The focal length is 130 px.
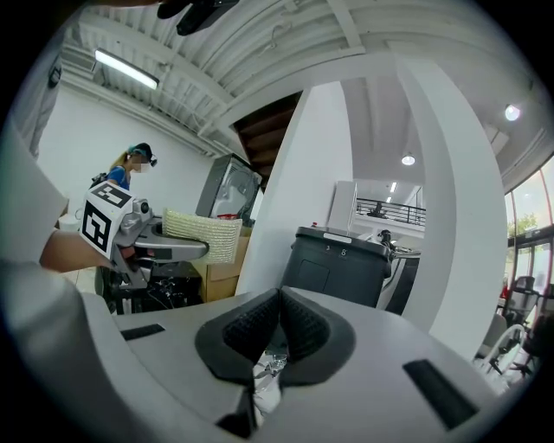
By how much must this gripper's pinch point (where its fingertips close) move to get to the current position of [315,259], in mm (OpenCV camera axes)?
(201, 144, 559)

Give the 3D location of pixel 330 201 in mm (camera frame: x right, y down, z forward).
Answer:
(749, -305, 1825)

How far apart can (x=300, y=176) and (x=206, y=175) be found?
3.052 m

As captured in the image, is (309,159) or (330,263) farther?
(309,159)

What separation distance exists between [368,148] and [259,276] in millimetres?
4118

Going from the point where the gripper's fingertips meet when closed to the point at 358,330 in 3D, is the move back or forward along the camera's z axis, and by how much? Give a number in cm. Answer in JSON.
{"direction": "back", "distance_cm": 6.2}

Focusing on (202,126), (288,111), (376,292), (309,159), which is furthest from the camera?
(202,126)

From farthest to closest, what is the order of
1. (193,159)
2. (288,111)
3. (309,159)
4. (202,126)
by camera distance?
(193,159) > (202,126) > (288,111) > (309,159)

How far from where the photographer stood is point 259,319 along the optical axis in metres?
0.076

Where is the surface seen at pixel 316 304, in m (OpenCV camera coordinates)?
(0.024, 0.053, 0.075)

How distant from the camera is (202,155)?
113.59 inches

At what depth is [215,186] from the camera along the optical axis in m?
1.477

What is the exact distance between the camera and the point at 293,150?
2.933ft

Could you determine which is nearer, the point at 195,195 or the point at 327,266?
the point at 327,266

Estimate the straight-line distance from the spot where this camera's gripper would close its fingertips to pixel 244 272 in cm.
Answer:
79.3

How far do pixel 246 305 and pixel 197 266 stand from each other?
0.894m

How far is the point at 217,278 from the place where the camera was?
715 mm

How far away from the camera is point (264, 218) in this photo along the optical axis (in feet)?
2.715

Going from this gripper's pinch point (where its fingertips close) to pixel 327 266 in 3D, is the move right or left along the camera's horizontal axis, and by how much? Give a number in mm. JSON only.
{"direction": "right", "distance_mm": 253}

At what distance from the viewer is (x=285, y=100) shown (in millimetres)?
1352

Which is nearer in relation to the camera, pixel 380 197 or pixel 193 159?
pixel 193 159

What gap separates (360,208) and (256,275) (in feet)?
20.359

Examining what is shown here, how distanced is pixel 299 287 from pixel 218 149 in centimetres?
323.7

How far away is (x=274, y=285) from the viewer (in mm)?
1029

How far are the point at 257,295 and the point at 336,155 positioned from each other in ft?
7.271

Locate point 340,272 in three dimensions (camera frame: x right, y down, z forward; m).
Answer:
(0.301, 0.249, 0.581)

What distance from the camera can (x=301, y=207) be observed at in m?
1.139
